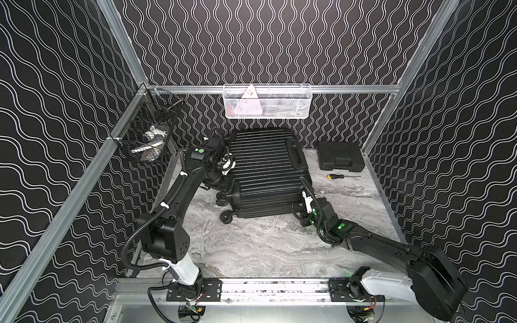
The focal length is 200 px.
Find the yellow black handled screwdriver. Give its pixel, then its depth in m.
(329, 176), 1.079 m
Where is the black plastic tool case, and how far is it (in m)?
(344, 155), 1.126 m
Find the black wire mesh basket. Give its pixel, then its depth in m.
(144, 135), 0.856 m
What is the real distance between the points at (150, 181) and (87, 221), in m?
0.397
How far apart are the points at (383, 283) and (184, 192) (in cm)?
60.8
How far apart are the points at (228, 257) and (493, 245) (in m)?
0.843
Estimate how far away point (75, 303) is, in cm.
59.6
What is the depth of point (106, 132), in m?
0.720
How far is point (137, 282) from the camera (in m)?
0.788
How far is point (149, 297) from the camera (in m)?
0.685
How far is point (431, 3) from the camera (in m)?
0.720
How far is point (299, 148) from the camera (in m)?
0.955
